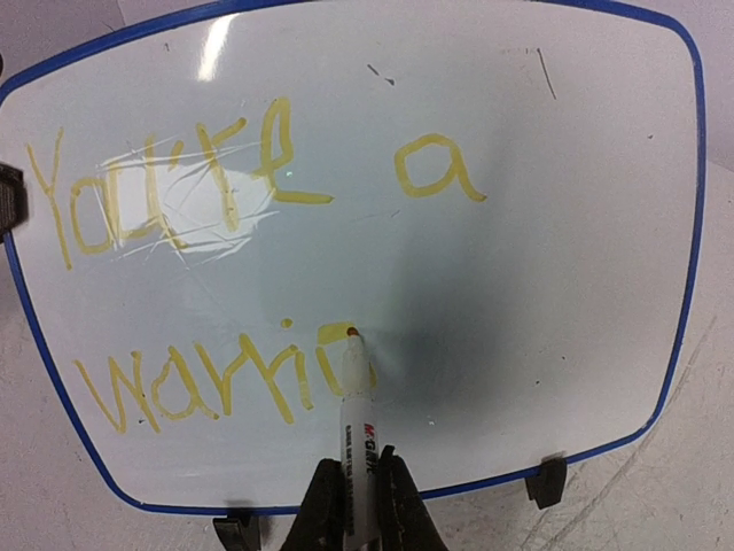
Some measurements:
Operator: does the marker at (x=358, y=425) sit further than 20 centimeters away from the lens
Options: Yes | No
Robot: No
Operator: Point (x=257, y=511) and the marker at (x=358, y=425): distance?
Options: 11.6 centimeters | 21.5 centimeters | 73.1 centimeters | 39.6 centimeters
Robot: 11.6 centimeters
Operator: Range to the whiteboard at (x=552, y=264)?
Options: 48.3 centimeters | 7.2 centimeters | 25.6 centimeters | 13.5 centimeters
Robot: 13.5 centimeters
Operator: How far is point (x=216, y=196) from where the picture was taken?
Options: 18.9 centimeters | 7.3 centimeters | 11.8 centimeters | 4.6 centimeters
Robot: 11.8 centimeters
Operator: Tell me how far into the scene point (x=326, y=499) sits, measured from the camera.
Options: 11.2 centimeters | 7.6 centimeters
Robot: 7.6 centimeters
Operator: Distance of point (x=257, y=511) from the lens?
Options: 17.0 centimeters | 11.2 centimeters | 26.0 centimeters
Robot: 17.0 centimeters
Operator: How far away from the viewer does point (x=126, y=20) sit?
Options: 31.1 centimeters | 59.5 centimeters
Robot: 59.5 centimeters
